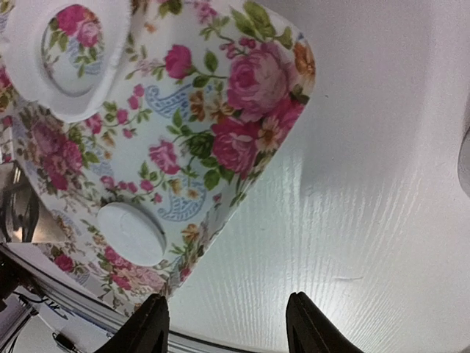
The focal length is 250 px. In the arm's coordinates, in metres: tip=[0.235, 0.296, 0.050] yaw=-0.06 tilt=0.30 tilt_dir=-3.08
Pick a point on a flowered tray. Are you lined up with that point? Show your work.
Flowered tray: pixel (242, 110)
Going straight down, the gripper lands at: (260, 226)
Offset right in the image ≈ -0.010 m
Offset up in the image ≈ 0.065 m
Image right, in the arm's axes = (cos(yaw), sin(yaw)) = (cos(-0.06), sin(-0.06)) = (0.998, -0.060)
Image up, in the arm's axes = (-sin(yaw), cos(yaw)) = (0.060, 0.998)
Move = offset right × image right + offset up × image up = -0.010 × (0.998, -0.060) + 0.065 × (0.060, 0.998) = (-0.006, 0.065) m
Goal = tip + move = (0.235, 0.296) + (-0.006, 0.065) = (0.229, 0.361) m
Distance to move = √((-0.006)² + 0.065²) = 0.065 m
Lined up (within 0.02 m)? 0.065 ≥ 0.02, so no
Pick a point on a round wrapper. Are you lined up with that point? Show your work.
Round wrapper: pixel (132, 233)
Going straight down, the gripper lands at: (260, 226)
Offset right in the image ≈ -0.081 m
Offset up in the image ≈ -0.017 m
Image right, in the arm's axes = (cos(yaw), sin(yaw)) = (cos(-0.06), sin(-0.06)) = (0.998, -0.060)
Image up, in the arm's axes = (-sin(yaw), cos(yaw)) = (0.060, 0.998)
Move = offset right × image right + offset up × image up = -0.081 × (0.998, -0.060) + (-0.017) × (0.060, 0.998) = (-0.082, -0.012) m
Goal = tip + move = (0.235, 0.296) + (-0.082, -0.012) = (0.153, 0.284) m
Distance to move = √((-0.082)² + (-0.012)²) = 0.083 m
Lined up (within 0.02 m)? 0.083 ≥ 0.02, so no
